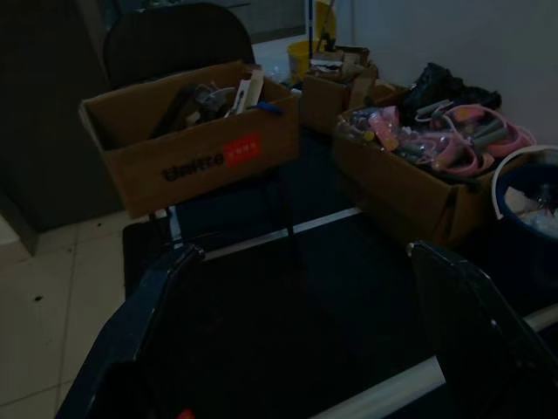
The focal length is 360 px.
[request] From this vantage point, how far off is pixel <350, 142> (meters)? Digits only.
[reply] 1.14
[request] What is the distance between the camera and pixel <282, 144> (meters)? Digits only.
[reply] 0.89
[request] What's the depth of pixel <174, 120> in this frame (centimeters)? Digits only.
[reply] 92
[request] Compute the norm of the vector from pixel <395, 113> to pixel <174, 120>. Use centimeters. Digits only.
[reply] 68
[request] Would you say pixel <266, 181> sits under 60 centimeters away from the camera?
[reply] no
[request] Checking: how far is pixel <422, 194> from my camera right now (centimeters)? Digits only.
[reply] 99
